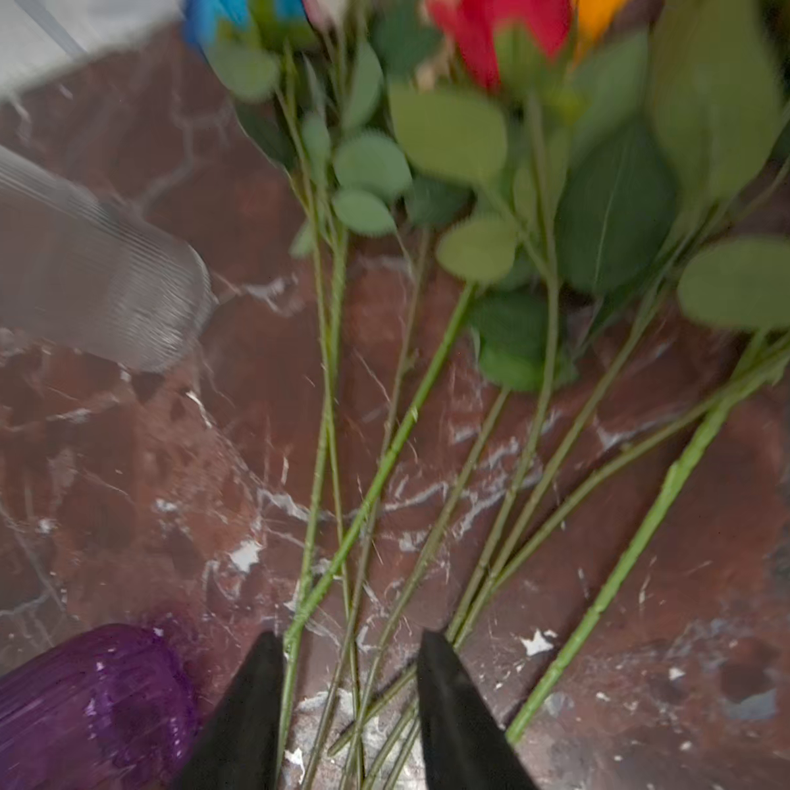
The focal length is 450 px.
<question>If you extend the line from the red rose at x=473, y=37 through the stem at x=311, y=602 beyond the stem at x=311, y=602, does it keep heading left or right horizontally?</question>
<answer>left</answer>
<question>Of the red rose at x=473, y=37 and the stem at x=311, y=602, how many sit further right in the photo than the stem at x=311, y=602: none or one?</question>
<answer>one</answer>
